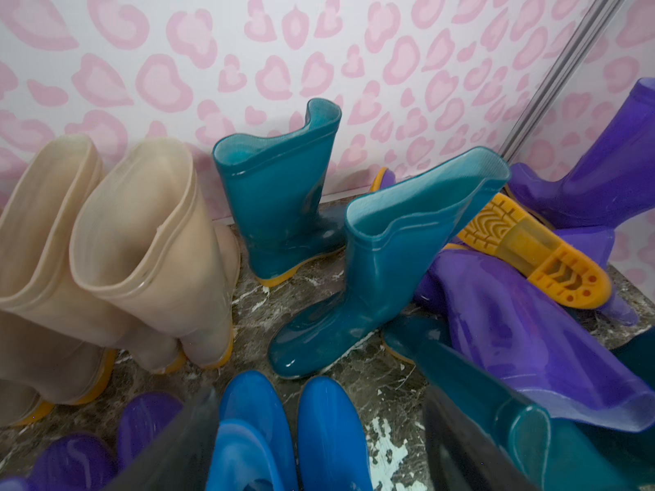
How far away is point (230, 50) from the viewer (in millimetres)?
382

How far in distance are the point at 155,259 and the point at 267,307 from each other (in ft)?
0.928

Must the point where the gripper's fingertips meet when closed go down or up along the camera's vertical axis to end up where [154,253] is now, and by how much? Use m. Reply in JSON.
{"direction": "up", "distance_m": 0.045}

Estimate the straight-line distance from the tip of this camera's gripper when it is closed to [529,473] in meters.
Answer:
0.188

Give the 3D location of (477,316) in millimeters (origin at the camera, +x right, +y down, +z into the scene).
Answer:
(184, 81, 344)

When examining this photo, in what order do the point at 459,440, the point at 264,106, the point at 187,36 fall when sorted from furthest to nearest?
the point at 264,106, the point at 187,36, the point at 459,440

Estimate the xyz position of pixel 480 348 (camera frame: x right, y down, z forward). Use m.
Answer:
(0.167, 0.106, 0.308)

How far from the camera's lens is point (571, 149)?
2.174ft

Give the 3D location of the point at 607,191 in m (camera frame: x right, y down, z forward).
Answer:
(0.489, -0.089, 0.497)

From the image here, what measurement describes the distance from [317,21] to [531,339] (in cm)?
47.0

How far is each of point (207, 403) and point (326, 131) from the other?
0.280 m

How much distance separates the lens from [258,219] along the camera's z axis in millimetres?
341

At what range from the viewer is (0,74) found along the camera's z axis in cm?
30.9

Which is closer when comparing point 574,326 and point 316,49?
point 574,326

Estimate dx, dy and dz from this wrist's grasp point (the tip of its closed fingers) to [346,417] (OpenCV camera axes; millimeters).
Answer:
(27, 151, 249)

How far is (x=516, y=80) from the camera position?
2.033ft

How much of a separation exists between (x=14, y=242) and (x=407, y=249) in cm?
30.1

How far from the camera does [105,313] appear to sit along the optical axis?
23.3 centimetres

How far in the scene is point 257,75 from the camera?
0.418m

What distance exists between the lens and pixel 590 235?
0.503m

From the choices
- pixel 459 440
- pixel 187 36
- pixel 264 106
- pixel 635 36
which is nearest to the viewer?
pixel 459 440

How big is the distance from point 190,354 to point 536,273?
0.474 metres

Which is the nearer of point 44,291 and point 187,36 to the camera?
point 44,291

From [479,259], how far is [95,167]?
48.1 cm

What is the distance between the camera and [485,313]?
1.119 feet

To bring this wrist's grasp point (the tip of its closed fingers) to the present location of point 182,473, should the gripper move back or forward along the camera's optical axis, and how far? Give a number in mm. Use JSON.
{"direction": "back", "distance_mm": 23}

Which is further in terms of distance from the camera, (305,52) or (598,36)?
(598,36)
